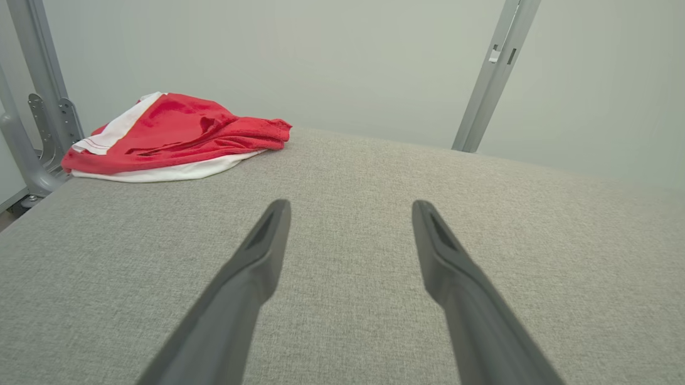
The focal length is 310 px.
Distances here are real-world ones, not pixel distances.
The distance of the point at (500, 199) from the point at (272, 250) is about 0.34 meters.
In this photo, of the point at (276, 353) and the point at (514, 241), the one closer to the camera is the point at (276, 353).
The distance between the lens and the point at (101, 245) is 0.23 meters.
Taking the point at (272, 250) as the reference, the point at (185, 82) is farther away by 0.61 meters.
